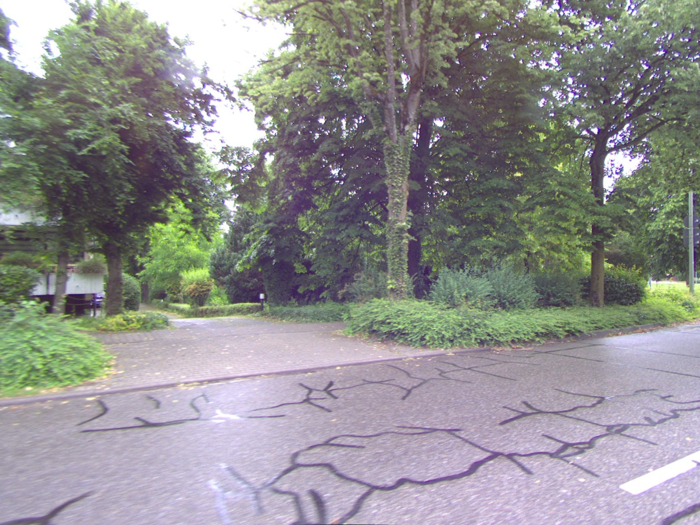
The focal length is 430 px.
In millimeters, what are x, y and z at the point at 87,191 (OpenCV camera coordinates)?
(-6174, -1593, 10139)

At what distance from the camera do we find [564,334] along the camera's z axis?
1070cm

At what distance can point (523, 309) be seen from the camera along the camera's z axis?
1090cm

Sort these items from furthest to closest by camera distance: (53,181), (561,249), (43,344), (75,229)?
(561,249) > (75,229) > (53,181) > (43,344)

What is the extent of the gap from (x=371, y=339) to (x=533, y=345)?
138 inches

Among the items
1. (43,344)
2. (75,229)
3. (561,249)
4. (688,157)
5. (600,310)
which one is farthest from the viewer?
(561,249)

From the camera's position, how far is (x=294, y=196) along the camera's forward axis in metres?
16.6

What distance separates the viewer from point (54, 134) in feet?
29.3

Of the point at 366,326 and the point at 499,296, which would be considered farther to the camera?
the point at 499,296

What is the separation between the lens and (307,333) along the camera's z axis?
33.0ft

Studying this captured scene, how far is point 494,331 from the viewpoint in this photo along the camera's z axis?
935 cm

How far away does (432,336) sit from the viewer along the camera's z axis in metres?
9.27

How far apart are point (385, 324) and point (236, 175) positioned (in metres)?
8.94

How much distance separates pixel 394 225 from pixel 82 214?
743 cm

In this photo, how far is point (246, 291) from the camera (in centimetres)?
2403

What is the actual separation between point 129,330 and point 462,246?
932cm

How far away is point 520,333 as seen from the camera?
993 cm

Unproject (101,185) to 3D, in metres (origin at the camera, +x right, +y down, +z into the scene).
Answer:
(-6.12, -1.82, 10.62)

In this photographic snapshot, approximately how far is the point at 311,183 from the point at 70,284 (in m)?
11.3

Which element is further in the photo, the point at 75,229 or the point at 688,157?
the point at 688,157

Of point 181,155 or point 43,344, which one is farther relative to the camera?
point 181,155

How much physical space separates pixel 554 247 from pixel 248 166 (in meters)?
17.6

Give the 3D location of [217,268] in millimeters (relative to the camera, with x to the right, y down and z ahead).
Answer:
(-7504, 315, 24435)
